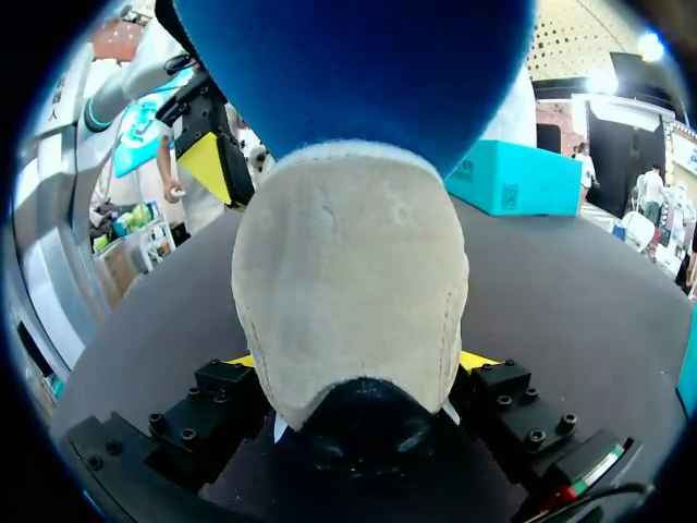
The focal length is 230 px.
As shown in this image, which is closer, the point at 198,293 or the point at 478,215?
the point at 198,293

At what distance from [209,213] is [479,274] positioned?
1017 mm

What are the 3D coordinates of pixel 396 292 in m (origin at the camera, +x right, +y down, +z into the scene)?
(0.008, 0.006, 0.053)

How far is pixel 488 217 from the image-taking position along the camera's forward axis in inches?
14.20

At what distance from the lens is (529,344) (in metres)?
0.126

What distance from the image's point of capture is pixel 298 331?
0.176ft

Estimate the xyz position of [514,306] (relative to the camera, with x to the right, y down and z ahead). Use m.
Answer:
(0.128, 0.033, 0.162)

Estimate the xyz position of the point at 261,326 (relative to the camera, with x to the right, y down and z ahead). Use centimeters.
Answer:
(-2.8, 1.6, 5.7)

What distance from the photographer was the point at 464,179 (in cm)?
43.7

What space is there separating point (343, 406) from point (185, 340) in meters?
0.187

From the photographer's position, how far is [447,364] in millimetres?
62

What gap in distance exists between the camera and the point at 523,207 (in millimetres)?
357

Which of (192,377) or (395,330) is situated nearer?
(395,330)

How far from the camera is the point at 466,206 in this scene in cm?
42.0

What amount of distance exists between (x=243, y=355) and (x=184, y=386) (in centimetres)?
5.6

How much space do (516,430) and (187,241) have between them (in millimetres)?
594

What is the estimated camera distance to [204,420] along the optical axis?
0.044m

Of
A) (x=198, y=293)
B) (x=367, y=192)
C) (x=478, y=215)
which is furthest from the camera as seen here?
(x=478, y=215)

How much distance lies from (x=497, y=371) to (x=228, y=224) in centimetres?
56.7

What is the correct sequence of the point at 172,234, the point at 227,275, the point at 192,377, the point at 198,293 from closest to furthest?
the point at 192,377, the point at 198,293, the point at 227,275, the point at 172,234

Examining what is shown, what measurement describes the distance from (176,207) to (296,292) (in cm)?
341.4

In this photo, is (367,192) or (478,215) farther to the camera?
(478,215)

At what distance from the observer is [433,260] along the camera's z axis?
55 millimetres
